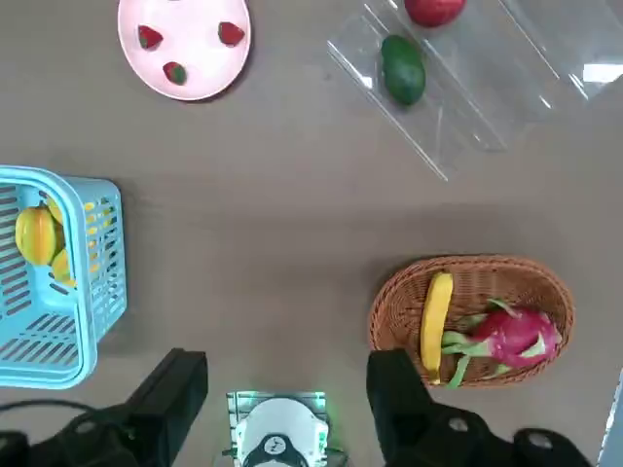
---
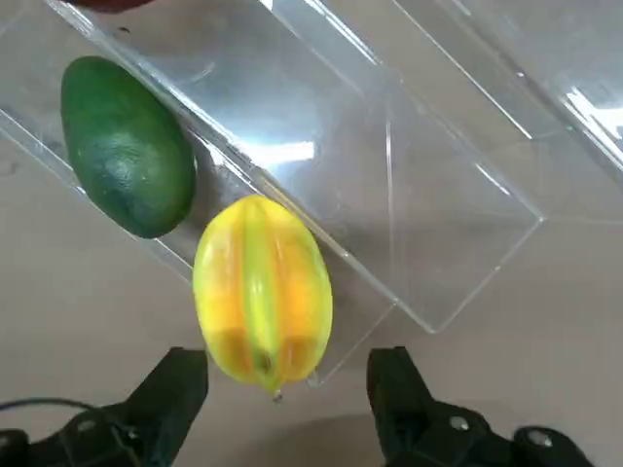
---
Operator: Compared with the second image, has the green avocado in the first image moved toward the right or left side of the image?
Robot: right
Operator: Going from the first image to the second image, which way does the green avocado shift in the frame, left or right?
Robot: left
